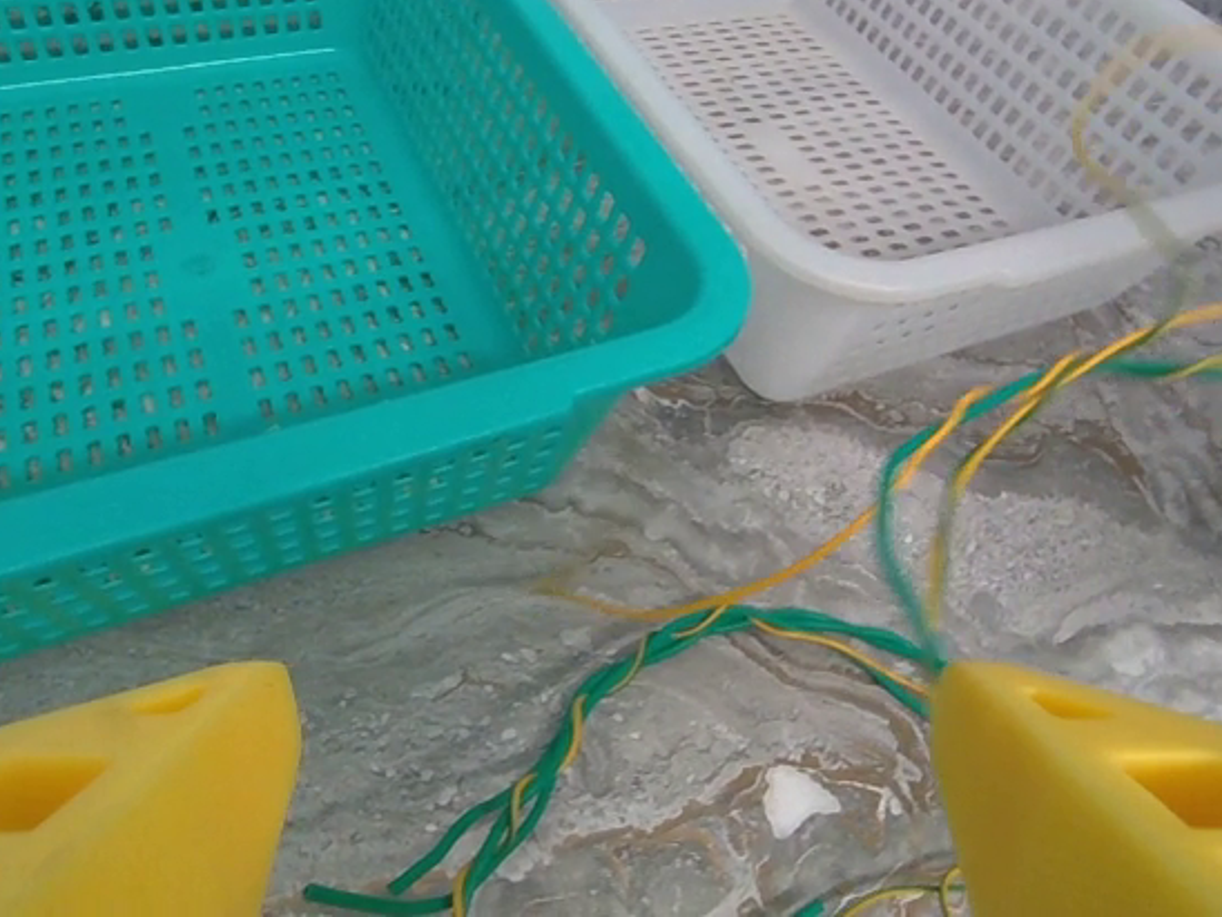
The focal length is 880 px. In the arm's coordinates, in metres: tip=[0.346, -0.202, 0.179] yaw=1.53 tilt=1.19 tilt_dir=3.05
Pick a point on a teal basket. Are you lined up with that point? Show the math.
Teal basket: pixel (286, 242)
Where the gripper would land if lowered straight down: below the image
Offset right in the image ≈ -0.114 m
Offset up in the image ≈ 0.243 m
Image right, in the arm's axes = (cos(yaw), sin(yaw)) = (cos(1.53), sin(1.53)) = (0.041, 0.999)
Image up, in the arm's axes = (-sin(yaw), cos(yaw)) = (-0.999, 0.041)
Move = offset right × image right + offset up × image up = -0.114 × (0.041, 0.999) + 0.243 × (-0.999, 0.041) = (-0.247, -0.104) m
Target = tip + move = (0.346, -0.202) + (-0.247, -0.104) = (0.099, -0.306) m
Distance to move = √((-0.247)² + (-0.104)²) = 0.268 m
Lined up (within 0.02 m)? 0.268 ≥ 0.02, so no
